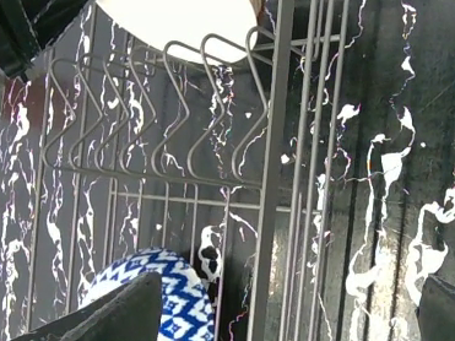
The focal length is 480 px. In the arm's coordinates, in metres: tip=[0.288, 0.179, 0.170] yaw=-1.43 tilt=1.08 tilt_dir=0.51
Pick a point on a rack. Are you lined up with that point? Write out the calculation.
Rack: at (205, 160)
Going straight down, the gripper lands at: (438, 277)
Error right in the image ≈ -0.180 m
Error up in the image ≈ 0.093 m
Image right, in the arm's axes = (cos(yaw), sin(yaw)) = (cos(-1.43), sin(-1.43)) = (0.140, -0.990)
Image up, in the arm's axes = (-sin(yaw), cos(yaw)) = (0.990, 0.140)
Move = error right × image right + error up × image up = -0.180 × (0.140, -0.990) + 0.093 × (0.990, 0.140) = (0.067, 0.191) m
Target = tip + move = (0.288, 0.179) + (0.067, 0.191) = (0.355, 0.370) m
Distance to move = √(0.067² + 0.191²) = 0.202 m
Lined up (within 0.02 m)? 0.202 ≥ 0.02, so no
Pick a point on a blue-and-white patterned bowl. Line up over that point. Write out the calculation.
Blue-and-white patterned bowl: at (185, 337)
Going straight down, the gripper lands at: (438, 277)
Error right in the image ≈ -0.159 m
Error up in the image ≈ -0.040 m
Image right, in the arm's axes = (cos(yaw), sin(yaw)) = (cos(-1.43), sin(-1.43)) = (0.140, -0.990)
Image up, in the arm's axes = (-sin(yaw), cos(yaw)) = (0.990, 0.140)
Move = error right × image right + error up × image up = -0.159 × (0.140, -0.990) + (-0.040) × (0.990, 0.140) = (-0.062, 0.152) m
Target = tip + move = (0.288, 0.179) + (-0.062, 0.152) = (0.226, 0.331) m
Distance to move = √((-0.062)² + 0.152²) = 0.164 m
Already lined up (within 0.02 m)? 0.164 ≥ 0.02, so no
